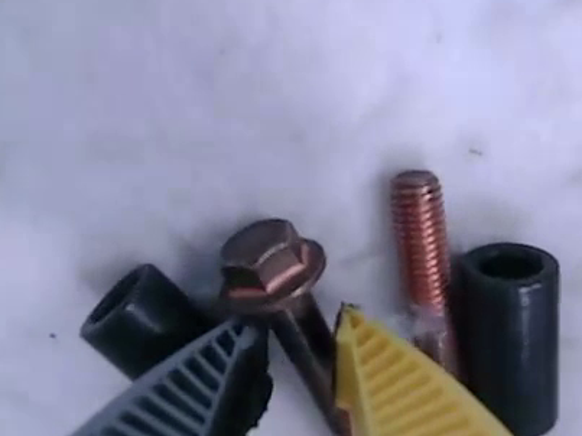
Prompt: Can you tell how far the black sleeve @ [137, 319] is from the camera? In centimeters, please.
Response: About 11.3 centimeters from the camera.

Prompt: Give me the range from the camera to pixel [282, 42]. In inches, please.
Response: Estimated at 4.4 inches.

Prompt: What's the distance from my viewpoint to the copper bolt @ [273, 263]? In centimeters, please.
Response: Roughly 11.1 centimeters.

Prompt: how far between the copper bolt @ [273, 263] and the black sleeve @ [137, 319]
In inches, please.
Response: I'd say 1.0 inches.

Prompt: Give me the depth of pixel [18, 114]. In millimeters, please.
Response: Somewhere near 114 millimeters.

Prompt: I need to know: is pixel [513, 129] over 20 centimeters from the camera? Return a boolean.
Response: False

